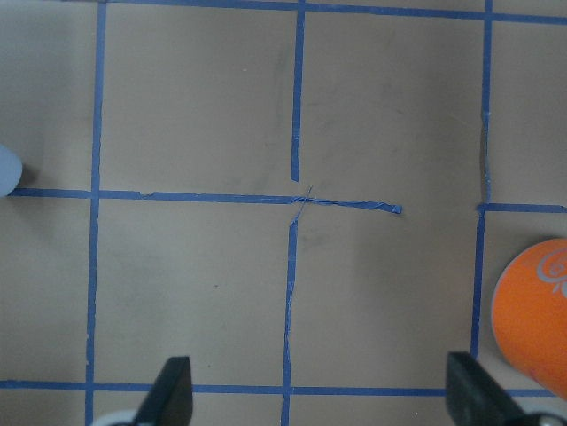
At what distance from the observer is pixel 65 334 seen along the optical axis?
0.505 m

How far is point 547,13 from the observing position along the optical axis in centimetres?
51.2

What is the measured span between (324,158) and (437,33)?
20.9 cm

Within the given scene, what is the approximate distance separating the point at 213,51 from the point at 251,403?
43.6cm

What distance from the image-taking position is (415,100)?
1.673 ft

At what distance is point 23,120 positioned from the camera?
496 mm

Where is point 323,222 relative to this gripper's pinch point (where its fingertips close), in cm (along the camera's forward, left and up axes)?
(35.0, -3.6, 4.8)

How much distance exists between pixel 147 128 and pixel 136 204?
0.094 metres

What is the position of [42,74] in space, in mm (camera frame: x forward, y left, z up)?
(495, 293, 170)

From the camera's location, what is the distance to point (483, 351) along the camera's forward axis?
52.0cm

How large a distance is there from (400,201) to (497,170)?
0.424ft

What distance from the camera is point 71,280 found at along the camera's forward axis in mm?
503

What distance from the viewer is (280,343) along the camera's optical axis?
1.682 feet

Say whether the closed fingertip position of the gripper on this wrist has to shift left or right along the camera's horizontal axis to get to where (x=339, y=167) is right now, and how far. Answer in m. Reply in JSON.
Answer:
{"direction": "right", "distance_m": 0.056}

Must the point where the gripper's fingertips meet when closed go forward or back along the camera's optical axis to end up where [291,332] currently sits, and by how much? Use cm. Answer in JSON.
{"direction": "forward", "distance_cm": 35.2}

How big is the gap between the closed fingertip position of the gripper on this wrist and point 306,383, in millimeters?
387

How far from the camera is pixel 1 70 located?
494mm

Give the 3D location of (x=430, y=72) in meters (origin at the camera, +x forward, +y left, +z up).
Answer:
(0.510, -0.180, 0.176)

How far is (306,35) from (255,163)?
0.169m

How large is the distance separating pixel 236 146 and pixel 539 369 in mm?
415

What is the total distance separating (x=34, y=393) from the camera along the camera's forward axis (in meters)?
0.505

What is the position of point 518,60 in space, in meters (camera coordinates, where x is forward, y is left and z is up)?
(0.513, -0.293, 0.192)
